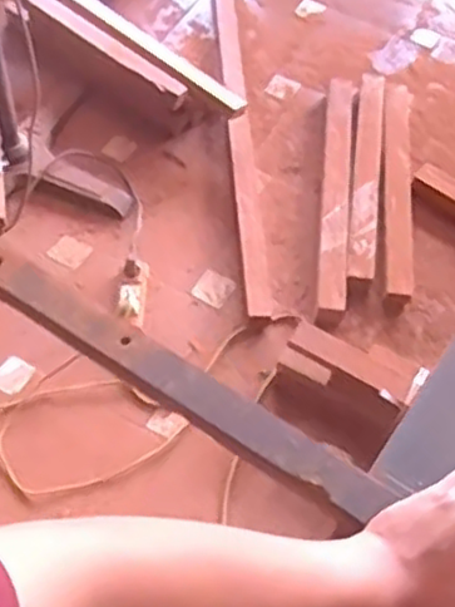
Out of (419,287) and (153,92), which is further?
(153,92)

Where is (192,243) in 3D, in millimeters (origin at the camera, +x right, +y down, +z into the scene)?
(-75, -126, 1759)

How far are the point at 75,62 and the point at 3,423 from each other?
2.832ft

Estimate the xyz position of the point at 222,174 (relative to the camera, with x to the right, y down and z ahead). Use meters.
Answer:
(-0.011, -0.291, 1.888)

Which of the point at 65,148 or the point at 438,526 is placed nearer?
the point at 438,526

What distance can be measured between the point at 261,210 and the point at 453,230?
0.432 meters

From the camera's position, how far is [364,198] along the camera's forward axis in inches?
70.58

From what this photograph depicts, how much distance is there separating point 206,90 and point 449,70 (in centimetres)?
67.8

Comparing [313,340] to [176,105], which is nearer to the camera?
[313,340]

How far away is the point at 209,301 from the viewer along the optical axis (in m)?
1.673

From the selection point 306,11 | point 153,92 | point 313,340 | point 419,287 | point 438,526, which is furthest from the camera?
point 306,11

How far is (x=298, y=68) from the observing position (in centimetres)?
209.8

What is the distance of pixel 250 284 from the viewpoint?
5.455ft

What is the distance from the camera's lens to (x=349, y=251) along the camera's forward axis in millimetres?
1718

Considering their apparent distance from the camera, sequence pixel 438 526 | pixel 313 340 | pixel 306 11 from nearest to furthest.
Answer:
pixel 438 526, pixel 313 340, pixel 306 11

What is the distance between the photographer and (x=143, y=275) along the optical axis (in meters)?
1.663

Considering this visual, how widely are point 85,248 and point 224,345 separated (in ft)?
1.193

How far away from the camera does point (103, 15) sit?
191.2 centimetres

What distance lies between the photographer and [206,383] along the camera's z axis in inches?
23.63

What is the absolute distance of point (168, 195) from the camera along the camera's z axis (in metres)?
1.846

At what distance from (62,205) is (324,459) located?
4.217 feet

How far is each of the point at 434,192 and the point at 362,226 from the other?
0.718 ft

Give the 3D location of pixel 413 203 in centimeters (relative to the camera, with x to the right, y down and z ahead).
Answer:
(40.7, -21.8, 182.3)
